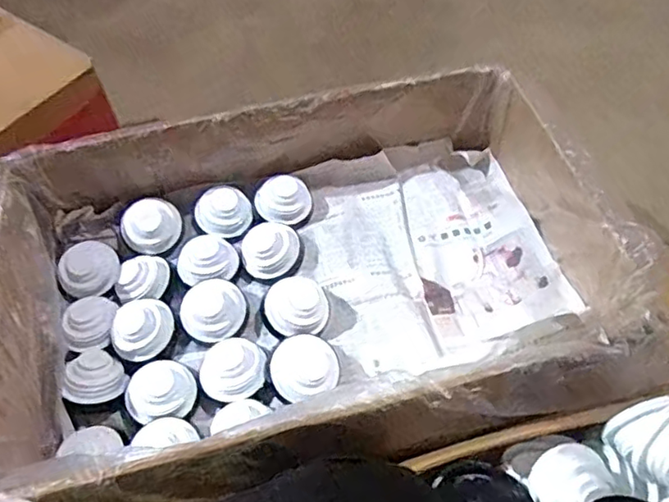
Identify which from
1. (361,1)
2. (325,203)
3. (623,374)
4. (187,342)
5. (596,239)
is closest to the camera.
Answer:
(623,374)

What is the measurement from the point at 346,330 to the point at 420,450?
223mm

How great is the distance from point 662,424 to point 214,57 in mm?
1231

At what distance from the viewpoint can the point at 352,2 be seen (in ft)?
4.55

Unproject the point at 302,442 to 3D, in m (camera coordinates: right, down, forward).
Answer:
(-0.029, 0.178, 0.551)

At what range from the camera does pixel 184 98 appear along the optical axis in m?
1.42

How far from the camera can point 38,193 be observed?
75.7 centimetres

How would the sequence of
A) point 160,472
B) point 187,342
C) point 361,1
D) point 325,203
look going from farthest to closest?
point 361,1 → point 325,203 → point 187,342 → point 160,472

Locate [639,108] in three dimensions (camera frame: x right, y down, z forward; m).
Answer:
(0.611, -0.285, 1.199)

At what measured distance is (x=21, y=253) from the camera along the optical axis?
2.274ft

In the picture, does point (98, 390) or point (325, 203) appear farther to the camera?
point (325, 203)

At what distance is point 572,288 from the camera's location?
767mm

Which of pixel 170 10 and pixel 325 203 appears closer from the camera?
pixel 325 203

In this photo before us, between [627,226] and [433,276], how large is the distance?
0.26 metres

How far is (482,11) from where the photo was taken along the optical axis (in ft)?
4.64

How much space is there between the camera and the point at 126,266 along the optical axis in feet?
2.60

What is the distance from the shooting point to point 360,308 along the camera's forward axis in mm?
780

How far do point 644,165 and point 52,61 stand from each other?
1022 mm

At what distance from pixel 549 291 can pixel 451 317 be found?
0.13 meters

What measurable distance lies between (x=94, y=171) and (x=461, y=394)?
0.54 meters

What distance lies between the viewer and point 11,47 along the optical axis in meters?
0.81

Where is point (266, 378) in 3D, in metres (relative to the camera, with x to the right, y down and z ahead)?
(-0.081, 0.152, 0.706)

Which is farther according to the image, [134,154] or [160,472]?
[134,154]
